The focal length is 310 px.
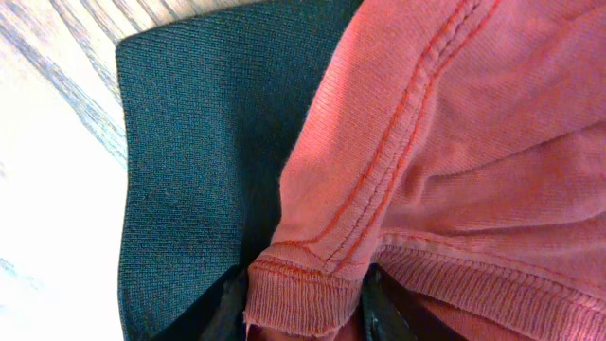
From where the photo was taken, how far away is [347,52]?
7.4 centimetres

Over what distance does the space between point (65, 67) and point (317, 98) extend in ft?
0.24

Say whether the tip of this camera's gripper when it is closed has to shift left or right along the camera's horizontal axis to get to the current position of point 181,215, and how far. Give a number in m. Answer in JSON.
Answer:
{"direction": "left", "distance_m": 0.036}

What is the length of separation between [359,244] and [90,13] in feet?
0.31

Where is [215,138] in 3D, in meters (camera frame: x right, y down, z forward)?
(-0.025, -0.009, 0.087)

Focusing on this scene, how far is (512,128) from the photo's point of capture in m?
0.08

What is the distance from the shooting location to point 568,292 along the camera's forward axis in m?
0.08

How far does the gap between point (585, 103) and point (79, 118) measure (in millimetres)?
140

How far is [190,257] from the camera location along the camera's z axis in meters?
0.09

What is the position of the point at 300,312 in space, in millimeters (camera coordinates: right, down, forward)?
(-1, 35, 76)

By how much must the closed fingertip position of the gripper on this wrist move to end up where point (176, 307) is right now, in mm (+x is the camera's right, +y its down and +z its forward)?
(-40, 9, 1)

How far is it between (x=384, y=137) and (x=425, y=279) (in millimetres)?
44

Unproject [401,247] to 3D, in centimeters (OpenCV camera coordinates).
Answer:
(2.7, 2.1, 8.6)

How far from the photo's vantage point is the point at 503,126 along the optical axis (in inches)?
3.15

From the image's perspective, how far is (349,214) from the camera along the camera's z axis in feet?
0.24

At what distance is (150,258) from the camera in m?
0.09

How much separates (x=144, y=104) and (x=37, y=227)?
0.06 meters

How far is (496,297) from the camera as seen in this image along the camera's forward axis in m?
0.08

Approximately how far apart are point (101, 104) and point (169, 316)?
6.8cm

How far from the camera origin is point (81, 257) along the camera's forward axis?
0.10 meters

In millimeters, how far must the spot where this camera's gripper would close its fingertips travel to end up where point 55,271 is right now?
87

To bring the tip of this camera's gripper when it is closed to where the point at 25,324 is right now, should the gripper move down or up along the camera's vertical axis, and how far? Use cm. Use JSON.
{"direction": "down", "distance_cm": 2.3}
